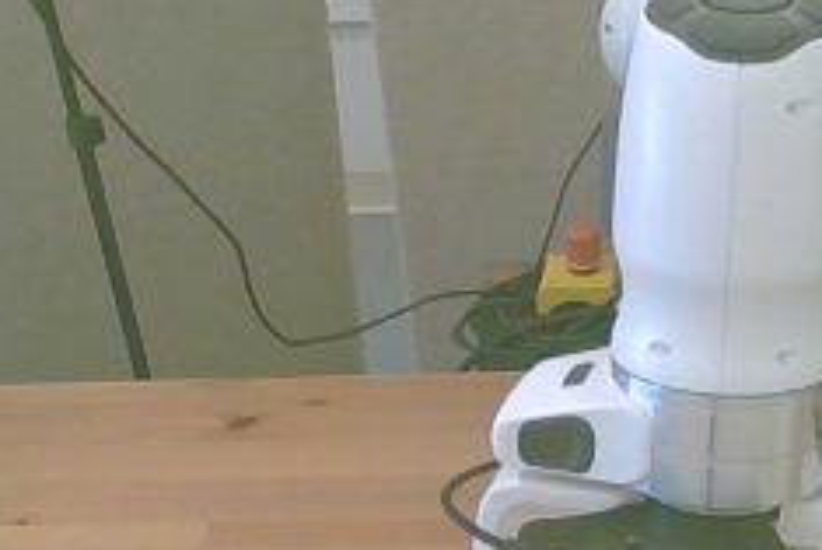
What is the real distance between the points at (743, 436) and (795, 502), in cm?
4.8
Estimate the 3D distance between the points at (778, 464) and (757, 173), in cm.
10.9
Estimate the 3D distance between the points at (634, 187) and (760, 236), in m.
0.049
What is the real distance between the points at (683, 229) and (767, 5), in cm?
7.9
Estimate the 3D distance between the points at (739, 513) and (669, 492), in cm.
3.1
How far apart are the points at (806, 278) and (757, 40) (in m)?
0.082
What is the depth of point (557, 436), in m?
0.526
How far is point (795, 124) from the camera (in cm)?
45.0
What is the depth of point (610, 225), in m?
0.545
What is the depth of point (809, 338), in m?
0.492
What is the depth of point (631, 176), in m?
0.479
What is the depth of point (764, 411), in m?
0.492
